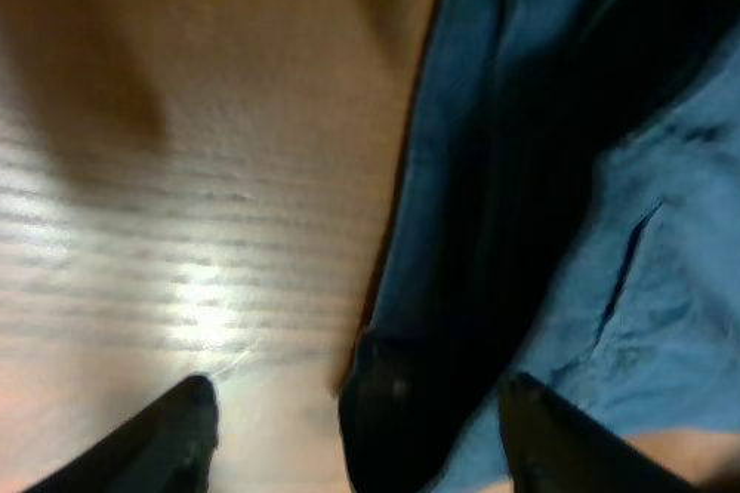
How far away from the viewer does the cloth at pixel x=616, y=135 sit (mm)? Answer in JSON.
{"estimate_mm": 164}
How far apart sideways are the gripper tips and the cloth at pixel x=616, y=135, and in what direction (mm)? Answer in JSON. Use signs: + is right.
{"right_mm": 89}
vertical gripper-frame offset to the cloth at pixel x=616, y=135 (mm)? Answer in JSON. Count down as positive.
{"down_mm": -29}
